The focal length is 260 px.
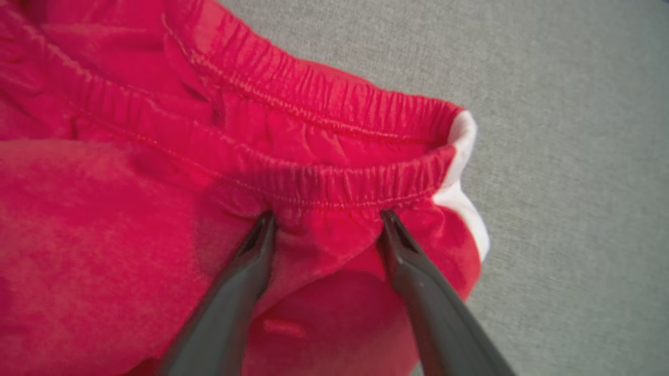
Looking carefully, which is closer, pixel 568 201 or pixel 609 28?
pixel 568 201

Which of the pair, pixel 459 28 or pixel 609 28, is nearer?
pixel 459 28

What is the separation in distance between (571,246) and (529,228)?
0.107 ft

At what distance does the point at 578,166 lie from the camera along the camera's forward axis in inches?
5.62

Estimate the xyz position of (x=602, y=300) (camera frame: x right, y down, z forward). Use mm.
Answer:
(158, 59, 141)

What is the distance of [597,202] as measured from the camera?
5.67 inches

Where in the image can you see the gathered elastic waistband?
[335,190]

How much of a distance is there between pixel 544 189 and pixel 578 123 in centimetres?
5.3

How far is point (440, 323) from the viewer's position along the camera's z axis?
2.45 inches

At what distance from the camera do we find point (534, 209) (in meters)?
0.132

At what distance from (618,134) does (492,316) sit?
151mm

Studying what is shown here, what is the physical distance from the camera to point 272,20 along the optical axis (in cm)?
11.0

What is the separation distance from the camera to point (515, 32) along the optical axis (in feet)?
0.468

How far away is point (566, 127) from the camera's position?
0.144 meters

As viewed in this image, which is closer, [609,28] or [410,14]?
[410,14]

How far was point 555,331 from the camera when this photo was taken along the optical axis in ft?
0.431

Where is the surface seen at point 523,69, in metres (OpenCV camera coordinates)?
(0.108, -0.074, 0.140)

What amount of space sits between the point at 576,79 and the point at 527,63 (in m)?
0.041
